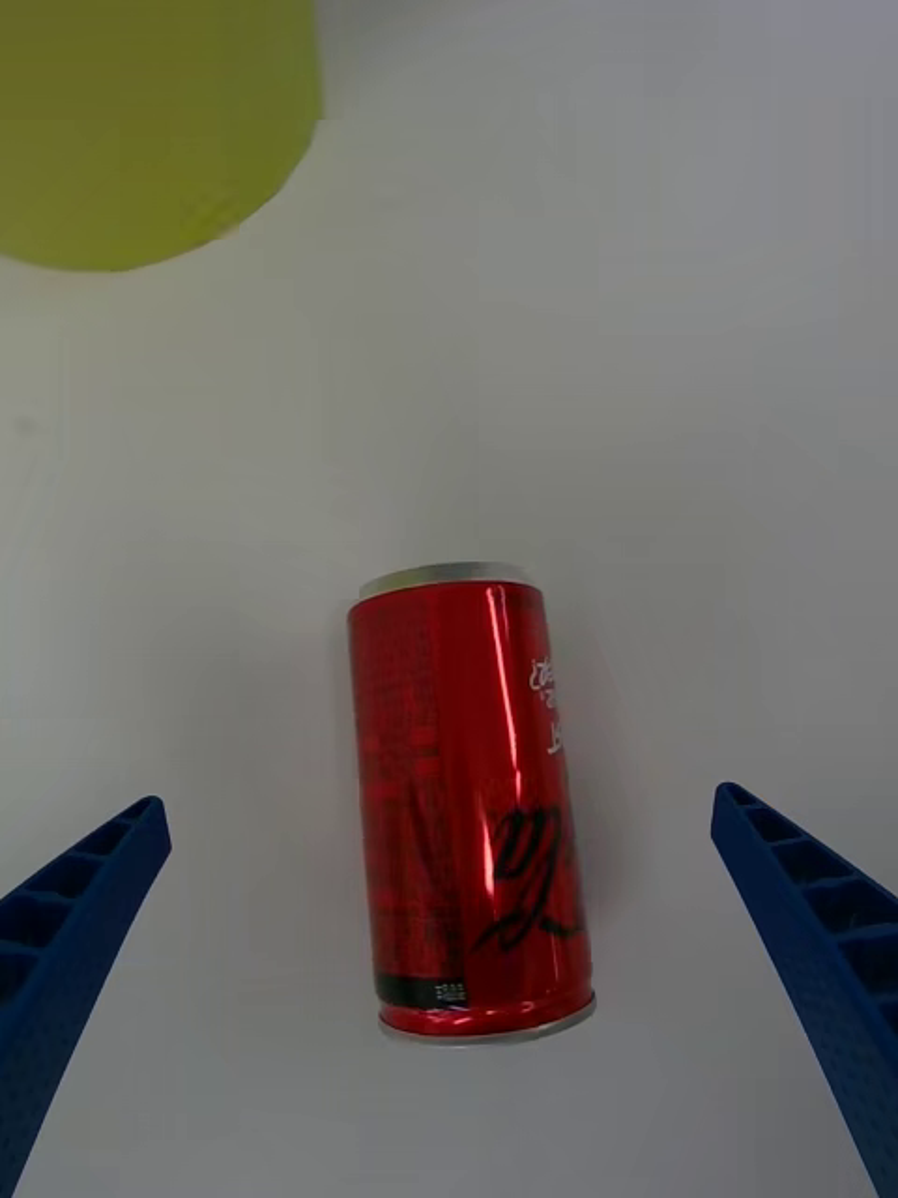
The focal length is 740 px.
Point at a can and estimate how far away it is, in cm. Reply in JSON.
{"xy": [474, 815], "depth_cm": 16.4}
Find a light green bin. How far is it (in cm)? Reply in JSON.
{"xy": [152, 122], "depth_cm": 20.6}
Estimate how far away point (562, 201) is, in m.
0.255
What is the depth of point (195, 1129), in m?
0.190
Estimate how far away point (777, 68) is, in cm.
26.3
